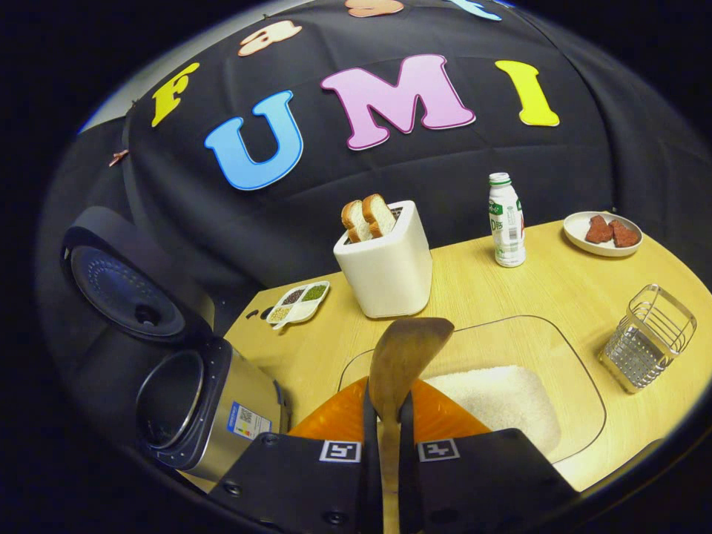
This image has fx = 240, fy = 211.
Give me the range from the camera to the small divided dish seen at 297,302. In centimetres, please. The small divided dish seen at 297,302 sits about 57.5 centimetres away.
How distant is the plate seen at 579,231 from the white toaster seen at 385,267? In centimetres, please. Close to 50.8 centimetres.
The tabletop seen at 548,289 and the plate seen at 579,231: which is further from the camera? The plate is the farther one.
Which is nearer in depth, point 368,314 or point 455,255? Point 368,314 is nearer the lens.
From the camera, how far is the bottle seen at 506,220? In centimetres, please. Estimated at 36.8 centimetres.
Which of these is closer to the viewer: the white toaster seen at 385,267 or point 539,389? I'd say point 539,389.
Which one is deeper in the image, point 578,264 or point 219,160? Point 219,160 is more distant.
